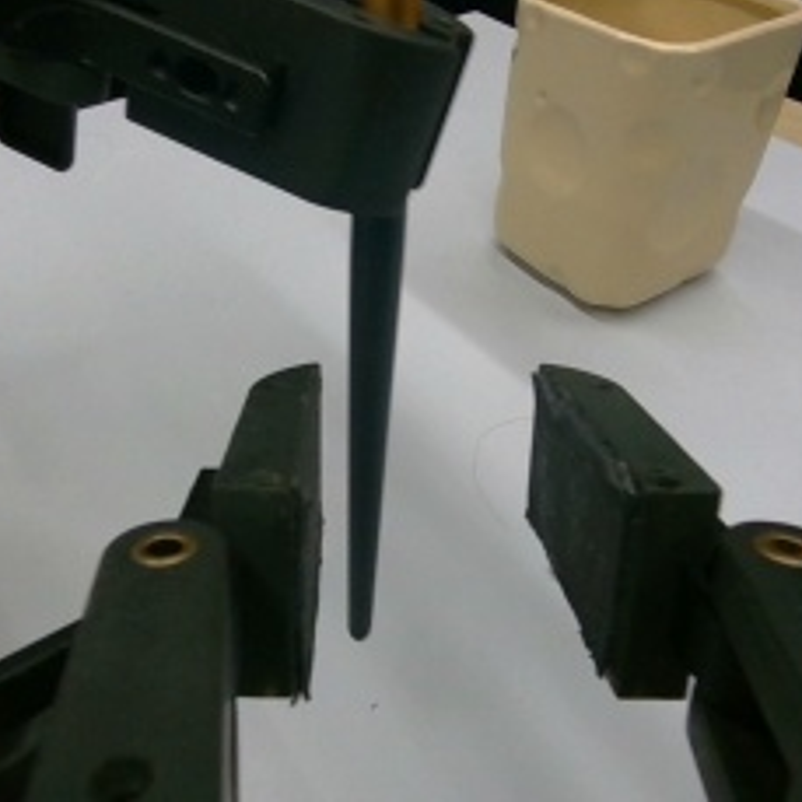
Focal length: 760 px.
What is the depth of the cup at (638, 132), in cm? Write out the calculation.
Actual size ≈ 9.5 cm
Edges: (508, 94), (753, 167)
Size in the image = sqrt((753 - 508)^2 + (167 - 94)^2) = 256 px
Distance from the camera = focal length * actual size / size in the image = 760 * 9.5 / 256 = 28.2 cm
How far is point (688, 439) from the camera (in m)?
0.260
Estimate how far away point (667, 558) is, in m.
0.071
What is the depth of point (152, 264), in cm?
34.5
